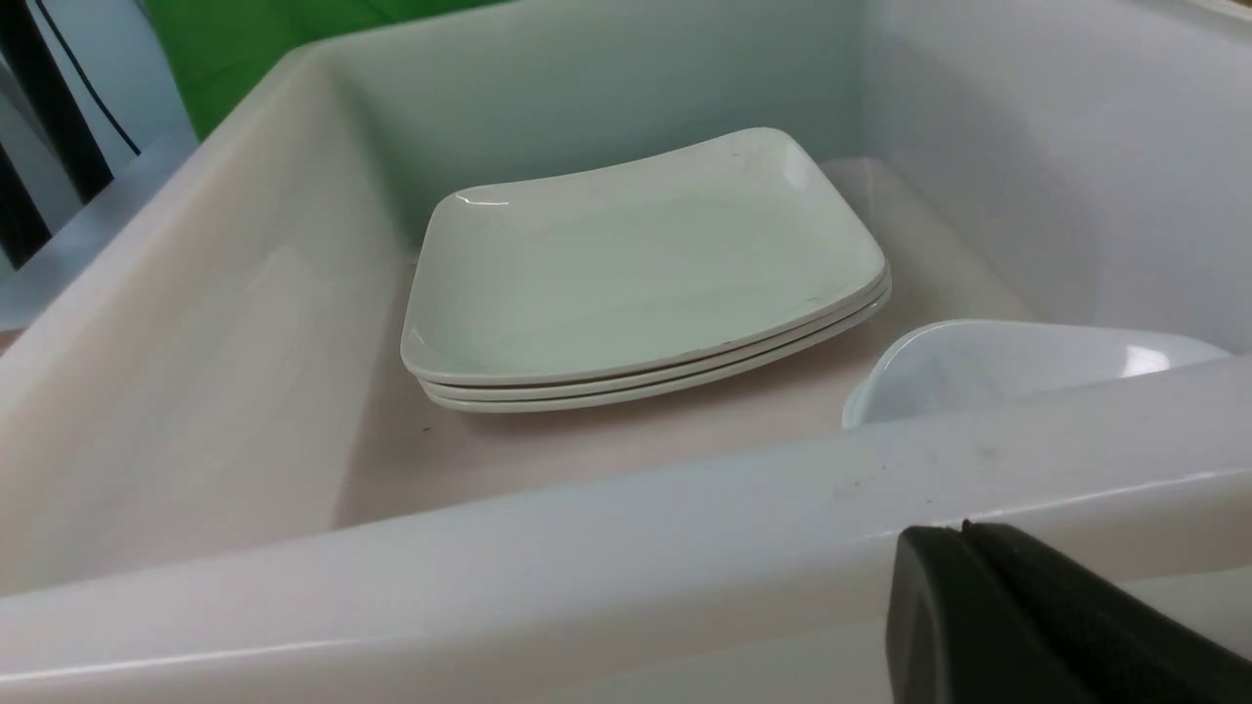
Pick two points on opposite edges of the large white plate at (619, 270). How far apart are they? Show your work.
Actual size ≈ 23.2 cm
Edges: (407, 311), (856, 216)
Size in pixels = √((856 - 407)² + (311 - 216)²) = 459 px
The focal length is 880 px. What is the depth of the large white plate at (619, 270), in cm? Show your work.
Depth = focal length × actual size / size in pixels = 880 × 23.2 / 459 = 44.5 cm
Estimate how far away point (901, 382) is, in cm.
31.8
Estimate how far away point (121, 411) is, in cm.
27.2
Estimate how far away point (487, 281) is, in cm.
49.4
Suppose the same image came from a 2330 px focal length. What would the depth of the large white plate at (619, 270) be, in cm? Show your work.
Depth = focal length × actual size / size in pixels = 2330 × 23.2 / 459 = 117.8 cm
